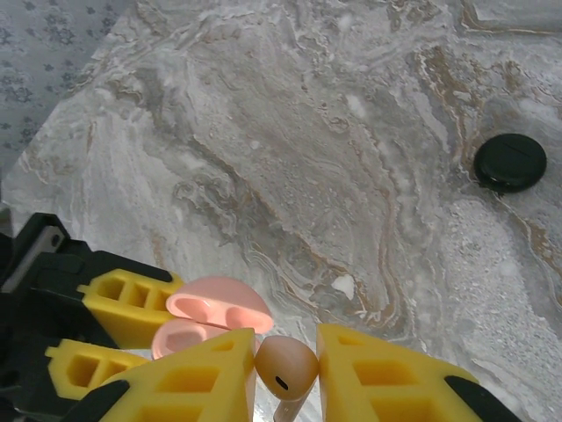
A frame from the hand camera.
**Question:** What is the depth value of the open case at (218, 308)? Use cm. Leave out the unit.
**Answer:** 15.0

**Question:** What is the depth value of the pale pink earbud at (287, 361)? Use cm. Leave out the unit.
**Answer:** 8.3

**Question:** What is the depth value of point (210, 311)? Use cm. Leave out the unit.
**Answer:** 15.1

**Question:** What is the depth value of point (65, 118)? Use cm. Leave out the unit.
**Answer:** 51.6

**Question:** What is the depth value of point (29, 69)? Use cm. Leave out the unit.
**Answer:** 53.2

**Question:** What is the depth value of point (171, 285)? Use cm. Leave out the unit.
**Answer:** 16.5

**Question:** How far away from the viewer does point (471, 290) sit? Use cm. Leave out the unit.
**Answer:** 26.6

